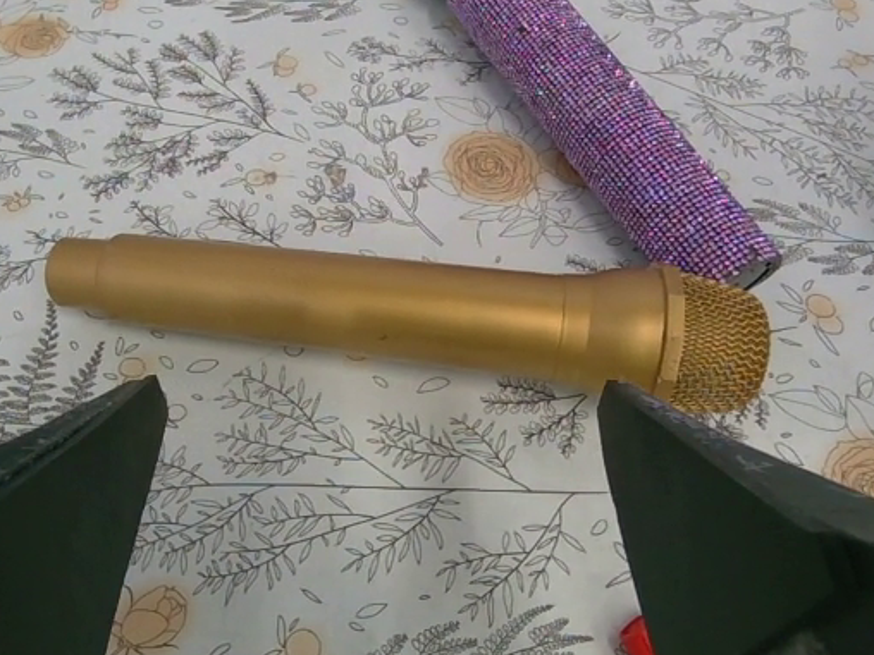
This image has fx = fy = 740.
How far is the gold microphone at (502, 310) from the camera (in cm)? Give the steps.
Real size ≈ 23.0 cm
Opposite edges: (64, 240), (767, 353)
Size in pixels = sqrt((767 - 64)^2 + (353 - 240)^2) = 712 px
Distance = focal length * real size / size in pixels = 740 * 23.0 / 712 = 23.9 cm
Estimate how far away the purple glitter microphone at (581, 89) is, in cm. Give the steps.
Real size ≈ 3.7 cm
Opposite edges: (541, 123), (618, 60)
Size in pixels = sqrt((618 - 541)^2 + (123 - 60)^2) = 99 px
Distance = focal length * real size / size in pixels = 740 * 3.7 / 99 = 27.7 cm
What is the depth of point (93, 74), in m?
0.334
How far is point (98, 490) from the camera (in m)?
0.120
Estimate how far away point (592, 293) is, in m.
0.228
